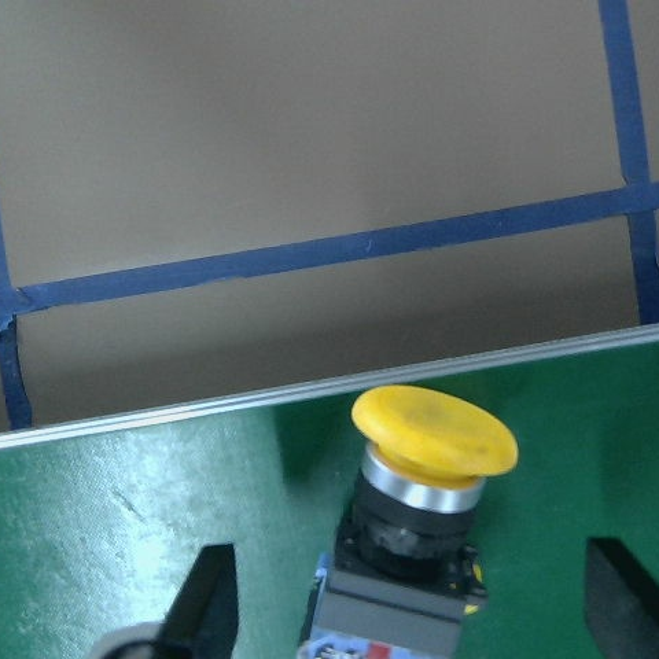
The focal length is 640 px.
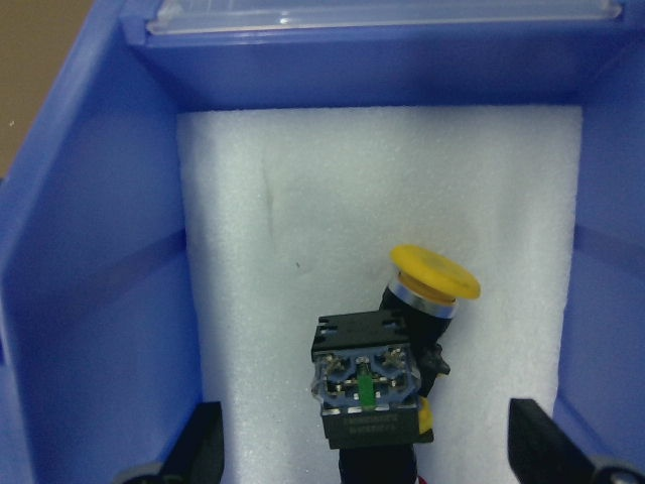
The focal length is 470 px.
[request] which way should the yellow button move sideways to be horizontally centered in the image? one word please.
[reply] left
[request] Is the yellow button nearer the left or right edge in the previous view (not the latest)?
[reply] right
